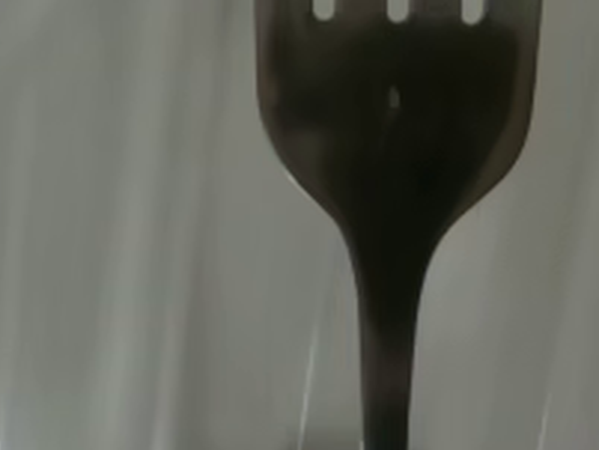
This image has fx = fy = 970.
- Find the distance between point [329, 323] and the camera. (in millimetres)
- approx. 229 millimetres
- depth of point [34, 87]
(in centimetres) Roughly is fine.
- approx. 25 centimetres
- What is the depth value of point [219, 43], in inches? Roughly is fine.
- approx. 9 inches
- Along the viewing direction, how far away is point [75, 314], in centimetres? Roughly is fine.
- approx. 26 centimetres
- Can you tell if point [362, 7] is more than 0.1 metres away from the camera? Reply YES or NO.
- NO
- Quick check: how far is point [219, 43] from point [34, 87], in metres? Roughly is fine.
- approx. 0.05 metres
